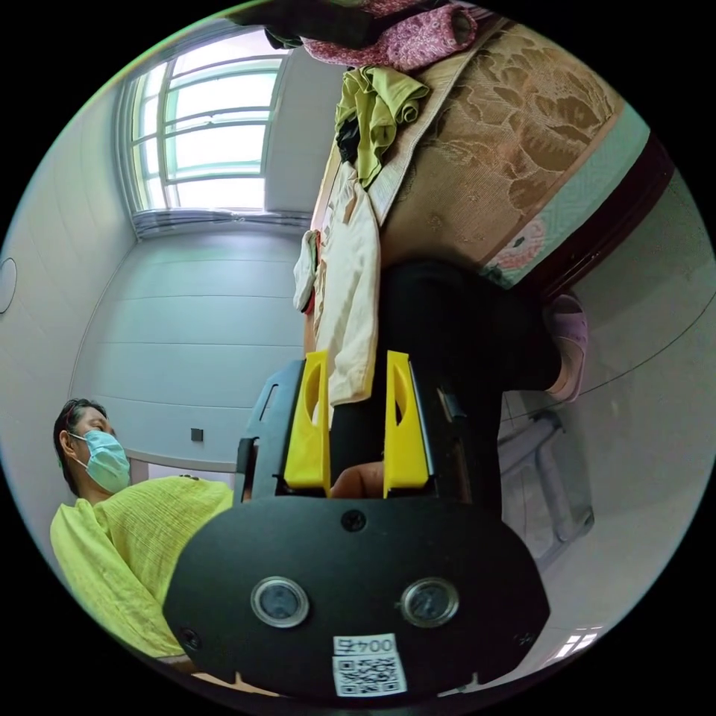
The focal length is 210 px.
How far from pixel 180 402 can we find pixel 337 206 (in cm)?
230.6

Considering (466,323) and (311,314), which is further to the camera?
(311,314)

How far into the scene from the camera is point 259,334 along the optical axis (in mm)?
2235

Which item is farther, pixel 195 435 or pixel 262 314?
pixel 262 314

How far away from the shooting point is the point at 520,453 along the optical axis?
472mm

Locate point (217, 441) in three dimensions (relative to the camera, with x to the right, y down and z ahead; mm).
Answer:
(-1424, 763, 1715)

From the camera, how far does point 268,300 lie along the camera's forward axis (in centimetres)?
240.1

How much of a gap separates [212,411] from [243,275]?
1783mm

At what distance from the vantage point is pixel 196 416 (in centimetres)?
171.6

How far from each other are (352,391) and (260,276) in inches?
113.07

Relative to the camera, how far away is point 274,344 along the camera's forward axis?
7.372ft

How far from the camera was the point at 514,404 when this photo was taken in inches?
29.54

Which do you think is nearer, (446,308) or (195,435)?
(446,308)

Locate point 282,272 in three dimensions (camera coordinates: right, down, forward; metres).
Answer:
(-1.061, -1.281, 2.584)

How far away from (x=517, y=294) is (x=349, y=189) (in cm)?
55.2

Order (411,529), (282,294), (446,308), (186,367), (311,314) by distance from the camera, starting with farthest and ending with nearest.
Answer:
(282,294)
(186,367)
(311,314)
(446,308)
(411,529)

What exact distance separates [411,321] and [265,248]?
3248 mm

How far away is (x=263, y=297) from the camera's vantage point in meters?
2.393

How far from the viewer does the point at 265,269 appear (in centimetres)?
252.0

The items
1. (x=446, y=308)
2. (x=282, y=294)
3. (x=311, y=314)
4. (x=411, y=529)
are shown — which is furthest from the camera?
(x=282, y=294)

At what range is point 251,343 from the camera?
2.171 m

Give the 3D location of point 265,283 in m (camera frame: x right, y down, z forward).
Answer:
(-1.235, -1.080, 2.462)

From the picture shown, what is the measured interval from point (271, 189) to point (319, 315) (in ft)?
9.274
